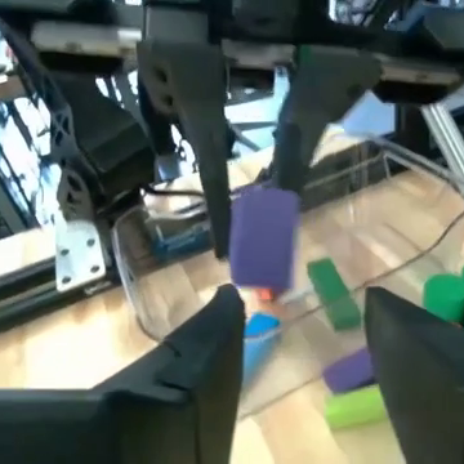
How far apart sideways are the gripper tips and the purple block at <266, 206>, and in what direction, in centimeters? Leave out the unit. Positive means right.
-1

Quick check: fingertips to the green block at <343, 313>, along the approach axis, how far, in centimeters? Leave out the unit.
22

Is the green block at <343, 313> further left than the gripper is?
no

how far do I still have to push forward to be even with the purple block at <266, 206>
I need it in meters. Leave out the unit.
0.04

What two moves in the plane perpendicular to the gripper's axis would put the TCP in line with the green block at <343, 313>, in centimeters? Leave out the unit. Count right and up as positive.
[6, -13]

